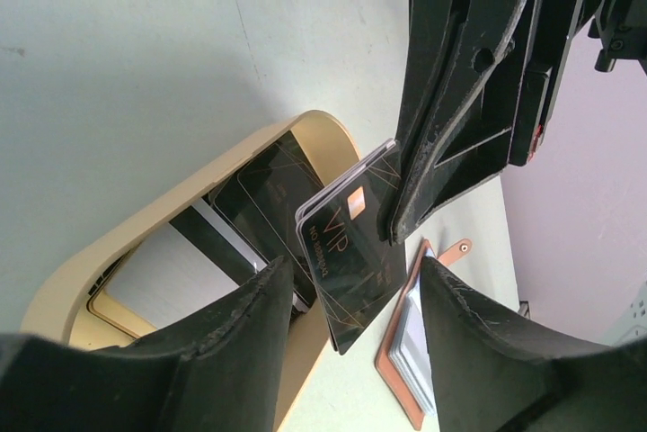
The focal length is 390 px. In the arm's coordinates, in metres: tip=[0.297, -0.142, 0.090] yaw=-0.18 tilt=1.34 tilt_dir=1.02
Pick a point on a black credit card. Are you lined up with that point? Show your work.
Black credit card: at (354, 260)
Where the gripper would land, going straight down: (353, 263)
Error right in the picture ≈ 0.001 m
Error up in the picture ≈ 0.001 m
Picture right, in the arm's axes = (cos(yaw), sin(yaw)) = (cos(-0.18), sin(-0.18)) = (0.984, -0.179)
Picture up, in the arm's axes = (-sin(yaw), cos(yaw)) = (0.179, 0.984)
Move = error right × picture right + error up × picture up = 0.001 × (0.984, -0.179) + 0.001 × (0.179, 0.984) = (0.001, 0.001) m
Goal = tip + move = (0.297, -0.142) + (0.001, 0.001) = (0.298, -0.141) m
Length of the move = √(0.001² + 0.001²) = 0.001 m
Lined up (within 0.02 m)? 0.001 < 0.02, so yes
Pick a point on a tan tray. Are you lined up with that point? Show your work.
Tan tray: at (66, 283)
Where the gripper would land, going straight down: (353, 263)
Error right in the picture ≈ -0.074 m
Error up in the picture ≈ -0.009 m
Picture right, in the arm's axes = (cos(yaw), sin(yaw)) = (cos(-0.18), sin(-0.18)) = (0.984, -0.179)
Picture up, in the arm's axes = (-sin(yaw), cos(yaw)) = (0.179, 0.984)
Move = error right × picture right + error up × picture up = -0.074 × (0.984, -0.179) + (-0.009) × (0.179, 0.984) = (-0.074, 0.004) m
Goal = tip + move = (0.297, -0.142) + (-0.074, 0.004) = (0.223, -0.138) m
Length of the move = √((-0.074)² + 0.004²) = 0.074 m
Lined up (within 0.02 m)? 0.074 ≥ 0.02, so no
